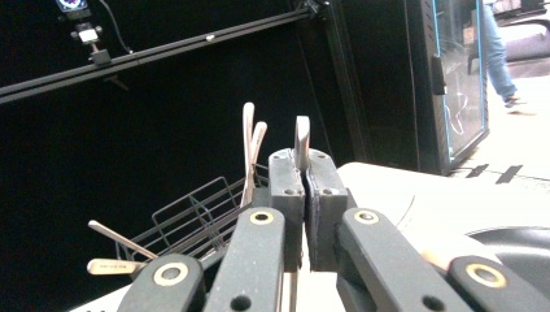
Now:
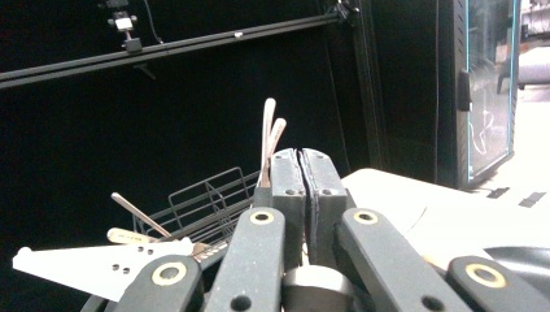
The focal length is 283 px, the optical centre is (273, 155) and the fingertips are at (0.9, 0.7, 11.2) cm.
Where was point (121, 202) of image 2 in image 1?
[100, 229]
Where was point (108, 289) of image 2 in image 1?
out of view
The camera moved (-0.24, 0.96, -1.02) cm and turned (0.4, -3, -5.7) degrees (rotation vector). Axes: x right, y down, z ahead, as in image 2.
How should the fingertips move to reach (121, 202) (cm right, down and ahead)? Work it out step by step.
In image 1: (100, 229)
Lens distortion: small, but there's too little parallax to triangulate reliably
Depth ≈ 30.1 cm
Right of the camera ≈ -16.4 cm
Down from the camera ≈ 5.0 cm
Offset = (right, down, depth) - fingertips = (-16.4, 5.0, 30.1) - (0.9, 0.7, 11.2) = (-17.3, 4.3, 18.9) cm
Is that point where the fingertips would close? no
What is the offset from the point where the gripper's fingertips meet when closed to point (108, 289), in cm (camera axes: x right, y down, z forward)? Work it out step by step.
In image 1: out of view, so can't triangulate
Depth ≈ 14.9 cm
Right of the camera = (x - centre x) * depth / focal length = (108 - 273) * 14.9 / 283 = -8.7 cm
Down from the camera = (y - centre y) * depth / focal length = (289 - 155) * 14.9 / 283 = 7.1 cm
Offset = (right, down, depth) - fingertips = (-8.7, 7.1, 14.9) - (0.9, 0.7, 11.2) = (-9.6, 6.4, 3.7) cm
Is that point where the fingertips would close? no
